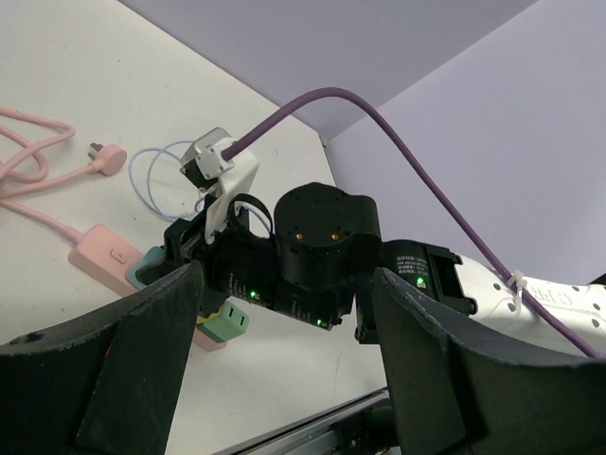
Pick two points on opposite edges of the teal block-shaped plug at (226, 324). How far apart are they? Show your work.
Physical span ≈ 5.0 cm
Opposite edges: (211, 337), (243, 311)
Span in the image = √((243 - 211)² + (337 - 311)²) = 41 px
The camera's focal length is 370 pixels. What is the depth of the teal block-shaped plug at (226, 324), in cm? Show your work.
Depth = focal length × physical span / span in the image = 370 × 5.0 / 41 = 45.1 cm
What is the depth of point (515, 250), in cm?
79.9
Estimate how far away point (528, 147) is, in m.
0.813
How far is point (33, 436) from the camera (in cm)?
6.2
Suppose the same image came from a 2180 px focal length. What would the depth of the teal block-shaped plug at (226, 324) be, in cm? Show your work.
Depth = focal length × physical span / span in the image = 2180 × 5.0 / 41 = 265.9 cm
